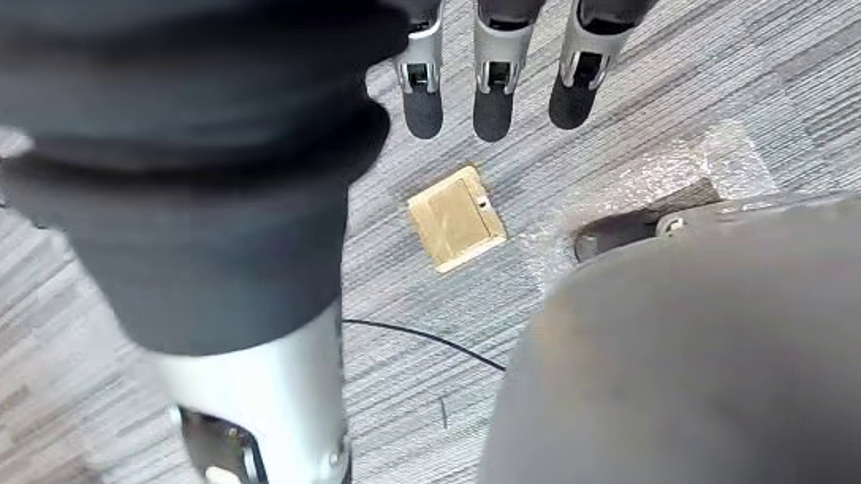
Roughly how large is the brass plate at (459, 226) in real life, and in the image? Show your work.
True size ≈ 11.1 cm
Opposite edges: (437, 182), (474, 257)
Size in pixels = √((474 − 437)² + (257 − 182)²) = 84 px
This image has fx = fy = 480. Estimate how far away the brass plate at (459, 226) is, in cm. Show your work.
Depth = focal length × true size / size in pixels = 480 × 11.1 / 84 = 63.4 cm
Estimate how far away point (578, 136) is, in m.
0.593
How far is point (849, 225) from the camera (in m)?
0.169
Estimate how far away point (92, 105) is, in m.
0.039
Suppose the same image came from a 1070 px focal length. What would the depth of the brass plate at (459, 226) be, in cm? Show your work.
Depth = focal length × true size / size in pixels = 1070 × 11.1 / 84 = 141.4 cm
